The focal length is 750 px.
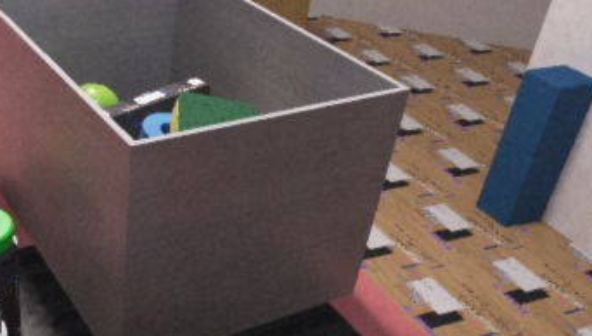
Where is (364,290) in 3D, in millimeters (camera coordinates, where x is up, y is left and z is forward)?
(-123, -67, 770)

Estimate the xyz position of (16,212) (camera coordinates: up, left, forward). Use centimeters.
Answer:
(-4.6, 29.9, 76.6)

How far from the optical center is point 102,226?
0.571m

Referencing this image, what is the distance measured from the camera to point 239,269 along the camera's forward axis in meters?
0.636

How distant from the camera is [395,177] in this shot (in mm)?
2648

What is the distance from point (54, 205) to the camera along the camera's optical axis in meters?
0.657

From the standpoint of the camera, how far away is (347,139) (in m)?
0.638

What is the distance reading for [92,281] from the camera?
0.615 m

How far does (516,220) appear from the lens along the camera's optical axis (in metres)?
2.480

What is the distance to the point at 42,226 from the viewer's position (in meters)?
0.700

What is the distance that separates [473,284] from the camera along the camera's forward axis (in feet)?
7.161
